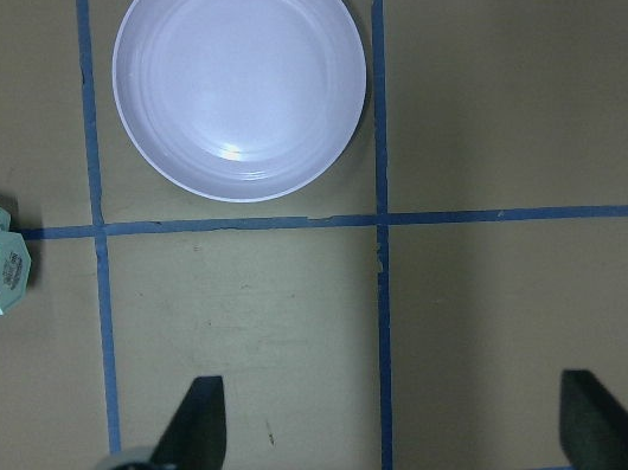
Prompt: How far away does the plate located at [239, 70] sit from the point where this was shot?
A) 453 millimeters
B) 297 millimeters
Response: A

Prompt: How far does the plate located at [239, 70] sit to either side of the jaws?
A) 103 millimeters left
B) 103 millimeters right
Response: A

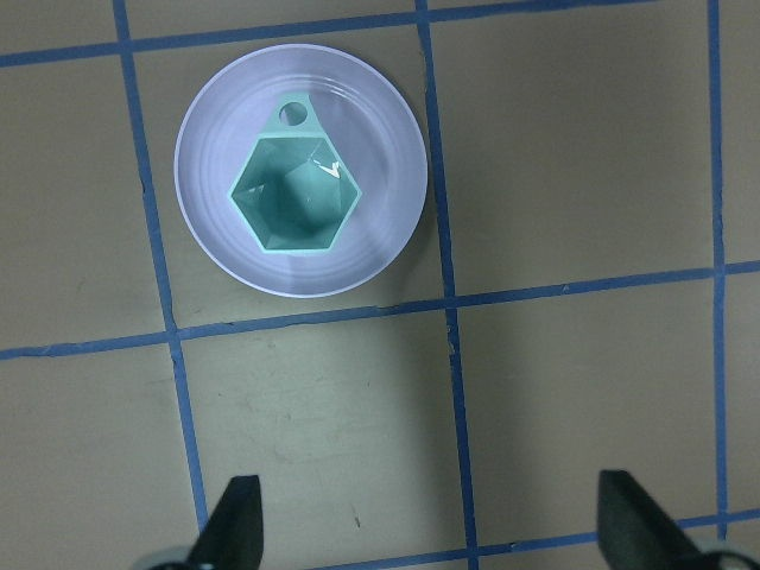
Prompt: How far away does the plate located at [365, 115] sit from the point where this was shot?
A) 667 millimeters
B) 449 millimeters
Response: B

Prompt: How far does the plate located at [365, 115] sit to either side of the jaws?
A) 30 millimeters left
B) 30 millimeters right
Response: A

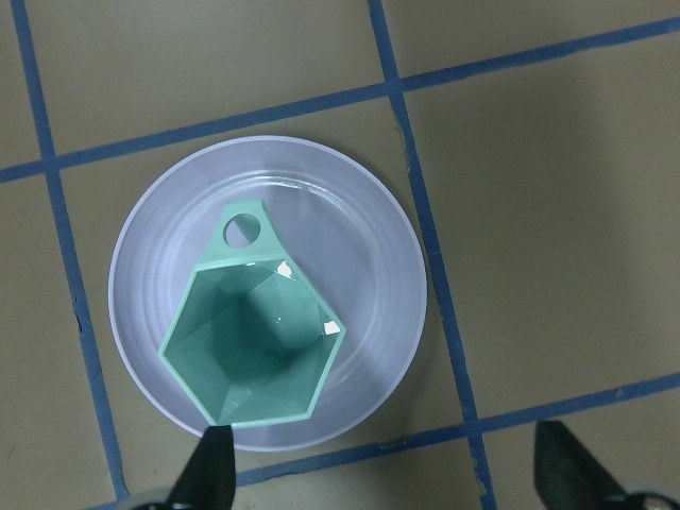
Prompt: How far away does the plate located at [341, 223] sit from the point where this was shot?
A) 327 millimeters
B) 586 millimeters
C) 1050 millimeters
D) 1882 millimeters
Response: A

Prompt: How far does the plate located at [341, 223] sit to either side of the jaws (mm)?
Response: 15 millimeters left

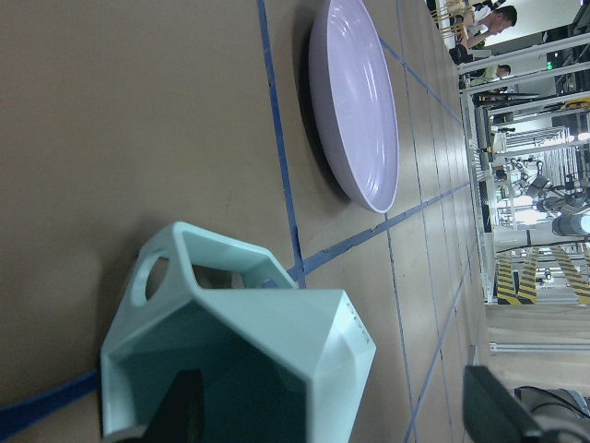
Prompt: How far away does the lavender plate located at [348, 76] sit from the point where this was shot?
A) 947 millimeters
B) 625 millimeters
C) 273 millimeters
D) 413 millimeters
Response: D

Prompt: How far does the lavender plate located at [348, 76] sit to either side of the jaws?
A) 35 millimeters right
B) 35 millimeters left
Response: A

